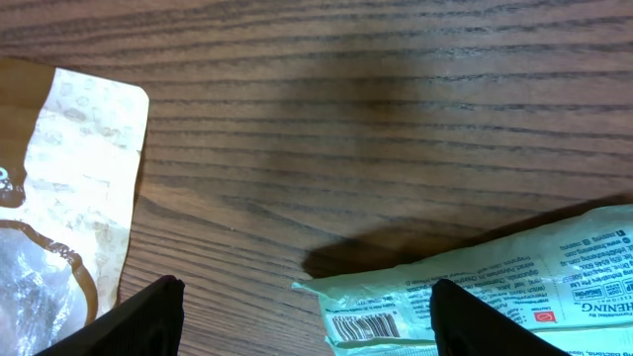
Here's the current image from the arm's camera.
**How far apart sideways are the gripper tips and the crinkly pale-green plastic packet, and in what direction? Give it in cm.**
right 7.2 cm

